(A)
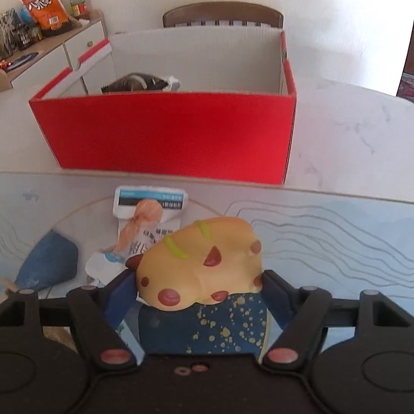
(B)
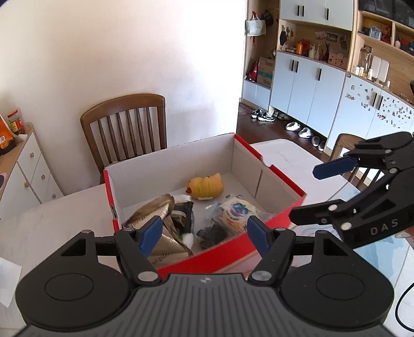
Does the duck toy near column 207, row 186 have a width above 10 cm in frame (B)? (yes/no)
No

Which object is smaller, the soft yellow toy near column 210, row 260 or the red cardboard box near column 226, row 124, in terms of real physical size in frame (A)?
soft yellow toy

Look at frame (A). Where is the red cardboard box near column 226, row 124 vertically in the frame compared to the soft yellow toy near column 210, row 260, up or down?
up

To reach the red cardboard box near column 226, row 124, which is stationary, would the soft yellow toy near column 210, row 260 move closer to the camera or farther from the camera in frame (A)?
farther

